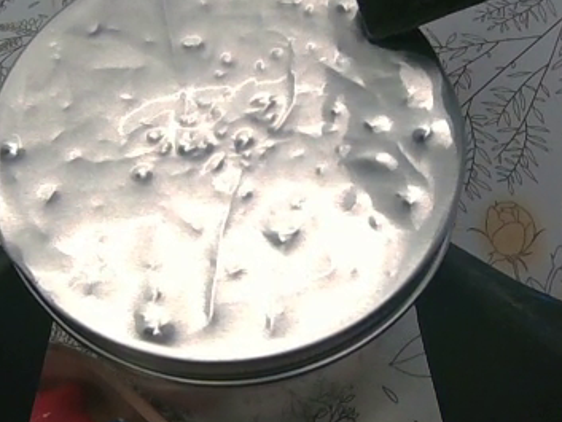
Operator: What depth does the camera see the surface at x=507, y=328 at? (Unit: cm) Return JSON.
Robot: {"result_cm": 9.9}
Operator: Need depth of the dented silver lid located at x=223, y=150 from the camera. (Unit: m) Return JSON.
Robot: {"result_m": 0.106}
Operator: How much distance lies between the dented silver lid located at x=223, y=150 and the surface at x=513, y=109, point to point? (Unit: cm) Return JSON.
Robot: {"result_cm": 15.5}
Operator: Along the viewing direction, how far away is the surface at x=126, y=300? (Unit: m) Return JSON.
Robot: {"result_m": 0.095}
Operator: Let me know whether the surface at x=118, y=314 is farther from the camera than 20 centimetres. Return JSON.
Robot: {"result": false}
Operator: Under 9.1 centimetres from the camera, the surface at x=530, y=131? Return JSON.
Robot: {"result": false}
